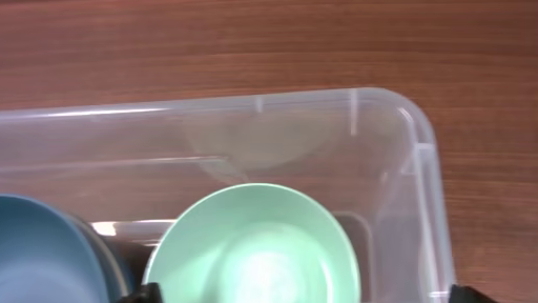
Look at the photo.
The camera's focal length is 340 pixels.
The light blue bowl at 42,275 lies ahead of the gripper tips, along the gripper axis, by 0.110 m.
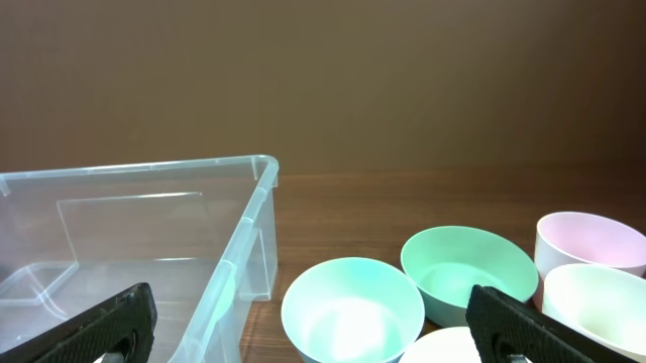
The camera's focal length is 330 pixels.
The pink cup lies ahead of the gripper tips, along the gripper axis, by 0.185 m.
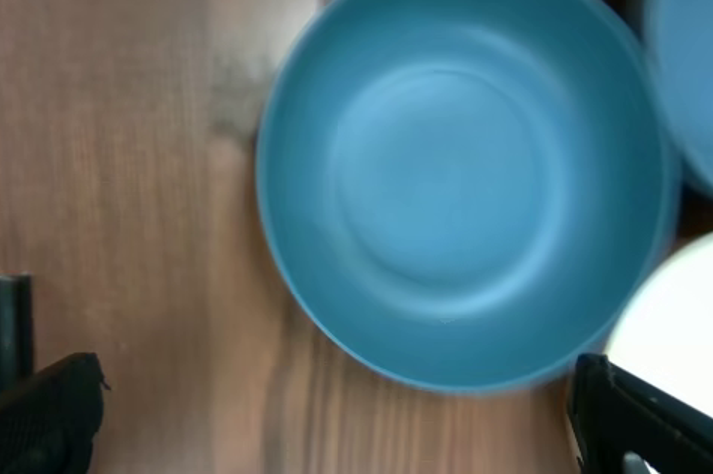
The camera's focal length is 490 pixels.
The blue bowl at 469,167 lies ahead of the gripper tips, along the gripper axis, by 0.180 m.
